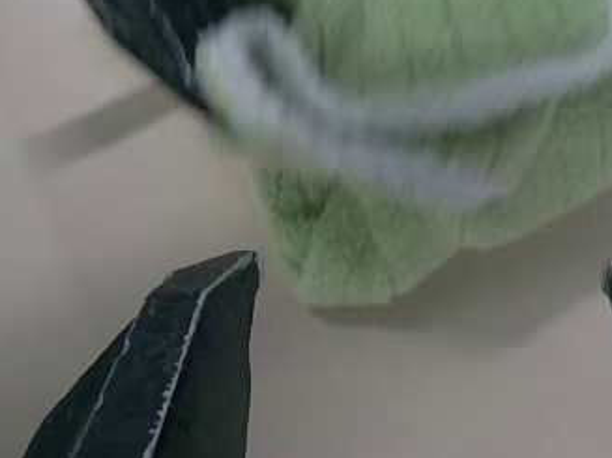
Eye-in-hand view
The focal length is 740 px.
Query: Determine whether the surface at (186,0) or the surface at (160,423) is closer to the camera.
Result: The surface at (160,423)
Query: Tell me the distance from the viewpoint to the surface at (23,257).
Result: 23.1 cm
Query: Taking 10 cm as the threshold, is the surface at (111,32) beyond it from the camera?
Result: Yes
